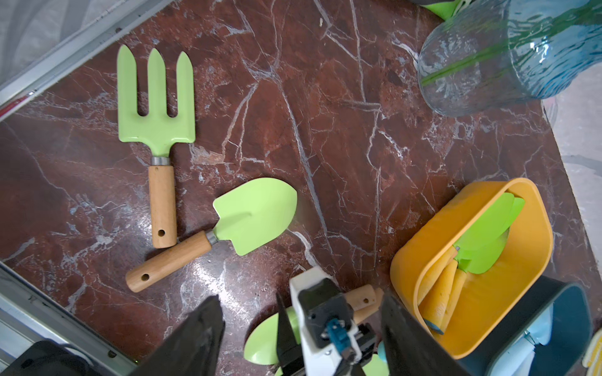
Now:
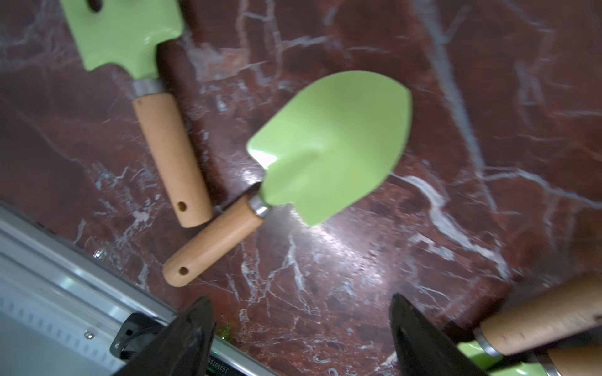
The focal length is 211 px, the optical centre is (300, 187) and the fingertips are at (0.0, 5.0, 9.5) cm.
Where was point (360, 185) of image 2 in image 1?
[271, 233]
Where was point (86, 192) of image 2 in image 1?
[54, 214]
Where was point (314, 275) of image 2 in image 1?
[235, 292]
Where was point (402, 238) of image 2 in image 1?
[290, 266]
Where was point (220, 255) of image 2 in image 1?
[176, 269]
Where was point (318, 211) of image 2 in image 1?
[246, 246]
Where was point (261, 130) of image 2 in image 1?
[223, 195]
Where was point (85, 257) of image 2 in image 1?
[13, 277]
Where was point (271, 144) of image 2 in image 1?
[227, 204]
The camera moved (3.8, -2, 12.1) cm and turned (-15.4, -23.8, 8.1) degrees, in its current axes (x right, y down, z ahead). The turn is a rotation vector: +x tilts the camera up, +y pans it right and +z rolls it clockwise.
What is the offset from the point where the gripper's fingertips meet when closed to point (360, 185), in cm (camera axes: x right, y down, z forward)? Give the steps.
Same point in image 1: (271, 233)
Lens distortion: small, but non-square pixels can throw off triangulation
Depth ≈ 14.1 cm
Right of the camera = (x - centre x) × depth / focal length = (360 - 300) × 14.1 / 211 = 4.0 cm
Down from the camera = (y - centre y) × depth / focal length = (185 - 187) × 14.1 / 211 = -0.1 cm
From the fingertips = (right, down, depth) - fingertips = (4.0, -0.1, 14.1) - (0.0, 5.0, 9.5) = (4.0, -5.1, 4.6) cm
Is that point where the fingertips would close? no
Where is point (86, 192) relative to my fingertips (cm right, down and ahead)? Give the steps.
Same point in image 1: (54, 214)
Lens distortion: small
Corrected for the turn = (54, 214) rotated by (15.4, 23.8, -8.1) degrees = (201, 176)
Parallax in x = 201 - 86 = 115 px
Pixels from centre = 201 - 300 = -99 px
Depth = (focal length × move right - pixels from centre × move ahead) / parallax = (211 × 3.8 - (-99) × 12.1) / 115 = (801.8 - (-1197.9)) / 115 = 1999.7 / 115 = 17.4 cm
Right of the camera = (x - centre x) × depth / focal length = (86 - 300) × 17.4 / 211 = -17.6 cm
Down from the camera = (y - centre y) × depth / focal length = (192 - 187) × 17.4 / 211 = 0.4 cm
From the fingertips = (right, down, depth) - fingertips = (-17.6, 0.4, 17.4) - (0.0, 5.0, 9.5) = (-17.6, -4.6, 7.9) cm
Is that point where the fingertips would close? no
